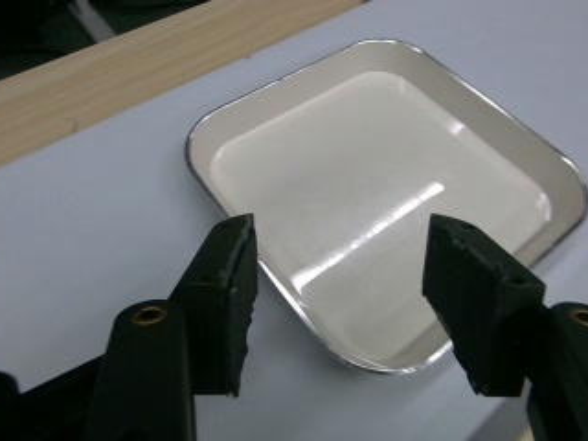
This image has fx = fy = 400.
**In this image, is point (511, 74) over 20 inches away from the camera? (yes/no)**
No.

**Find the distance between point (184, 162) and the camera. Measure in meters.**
About 0.211 meters.

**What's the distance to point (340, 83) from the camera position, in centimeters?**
About 24.0 centimeters.

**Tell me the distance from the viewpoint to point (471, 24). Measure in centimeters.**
About 27.3 centimeters.

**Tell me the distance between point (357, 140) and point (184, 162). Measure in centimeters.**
About 9.4 centimeters.

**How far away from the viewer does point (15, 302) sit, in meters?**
About 0.174 meters.

